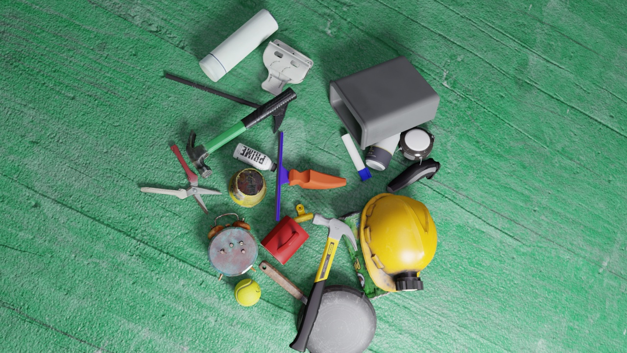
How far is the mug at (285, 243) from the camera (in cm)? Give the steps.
Edges: (299, 224), (271, 255)
Actual size parallel to the image plane ≈ 10.1 cm
Size in pixels = √((299 - 271)² + (255 - 224)²) = 42 px
Focal length ≈ 450 px
Depth = focal length × actual size / size in pixels = 450 × 10.1 / 42 = 108.2 cm
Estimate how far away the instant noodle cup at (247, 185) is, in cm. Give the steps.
Edges: (248, 168), (248, 207)
Actual size parallel to the image plane ≈ 9.9 cm
Size in pixels = 207 - 168 = 39 px
Depth = focal length × actual size / size in pixels = 450 × 9.9 / 39 = 114.2 cm
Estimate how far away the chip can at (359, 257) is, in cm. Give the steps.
Edges: (347, 213), (377, 297)
Actual size parallel to the image plane ≈ 23.0 cm
Size in pixels = √((377 - 347)² + (297 - 213)²) = 89 px
Depth = focal length × actual size / size in pixels = 450 × 23.0 / 89 = 116.3 cm
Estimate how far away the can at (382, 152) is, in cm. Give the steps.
Edges: (398, 133), (379, 170)
Actual size parallel to the image plane ≈ 11.2 cm
Size in pixels = √((398 - 379)² + (170 - 133)²) = 42 px
Depth = focal length × actual size / size in pixels = 450 × 11.2 / 42 = 120.0 cm
